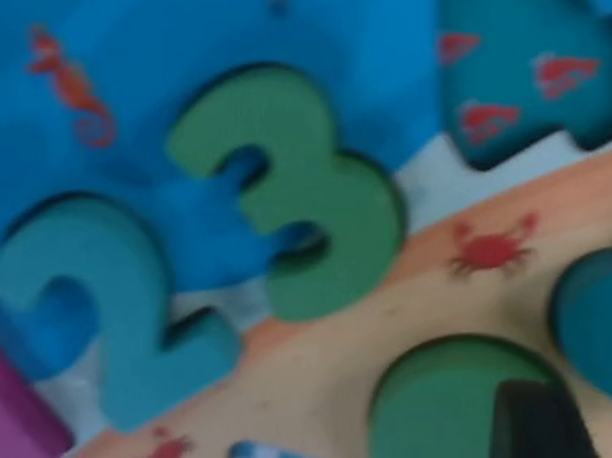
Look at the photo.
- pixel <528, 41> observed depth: 14.0cm.
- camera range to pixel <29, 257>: 15.4cm.
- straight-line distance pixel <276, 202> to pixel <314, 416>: 4.2cm.
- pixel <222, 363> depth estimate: 15.6cm.
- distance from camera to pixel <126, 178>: 15.2cm.
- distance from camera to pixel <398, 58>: 14.0cm.
